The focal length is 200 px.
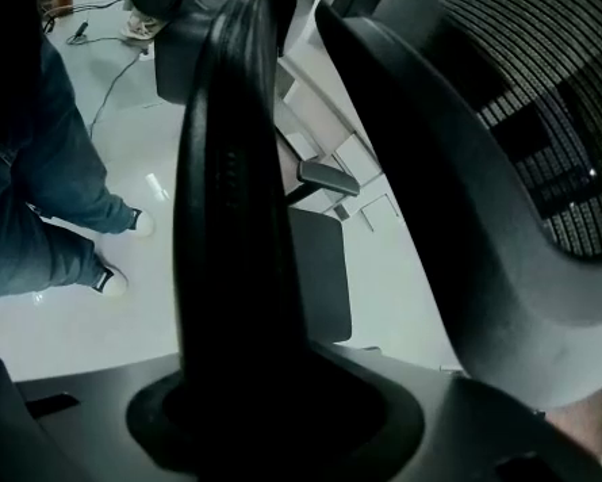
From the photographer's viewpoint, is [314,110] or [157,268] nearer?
[157,268]

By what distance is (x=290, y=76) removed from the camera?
1.081 m

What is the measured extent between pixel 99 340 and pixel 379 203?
1.915 meters

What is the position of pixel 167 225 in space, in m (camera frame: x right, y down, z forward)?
(-0.676, -0.083, 0.900)

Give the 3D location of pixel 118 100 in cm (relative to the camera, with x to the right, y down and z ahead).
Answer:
(-90.4, -73.4, 67.2)

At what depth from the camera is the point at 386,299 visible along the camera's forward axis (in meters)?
1.618

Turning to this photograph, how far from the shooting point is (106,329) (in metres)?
0.600

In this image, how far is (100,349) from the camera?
558 mm

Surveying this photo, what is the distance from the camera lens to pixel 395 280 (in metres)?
1.769

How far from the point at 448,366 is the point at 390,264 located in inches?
63.05

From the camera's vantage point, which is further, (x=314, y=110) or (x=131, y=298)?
(x=314, y=110)

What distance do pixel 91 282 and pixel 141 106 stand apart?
0.906m

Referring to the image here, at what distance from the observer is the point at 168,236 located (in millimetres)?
887

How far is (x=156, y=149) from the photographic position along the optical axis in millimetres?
974

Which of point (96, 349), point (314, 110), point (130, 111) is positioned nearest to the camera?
point (96, 349)

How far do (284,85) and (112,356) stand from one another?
69.66 inches

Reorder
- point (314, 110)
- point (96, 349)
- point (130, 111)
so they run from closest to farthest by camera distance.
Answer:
point (96, 349) < point (130, 111) < point (314, 110)

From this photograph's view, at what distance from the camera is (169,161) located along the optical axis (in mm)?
1002

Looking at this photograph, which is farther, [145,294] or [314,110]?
[314,110]

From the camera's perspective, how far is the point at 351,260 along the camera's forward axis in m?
1.541

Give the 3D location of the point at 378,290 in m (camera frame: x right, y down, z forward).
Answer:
(0.628, 0.395, 1.600)

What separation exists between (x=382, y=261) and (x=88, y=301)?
199.6 cm

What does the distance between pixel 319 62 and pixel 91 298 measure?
162.8 cm
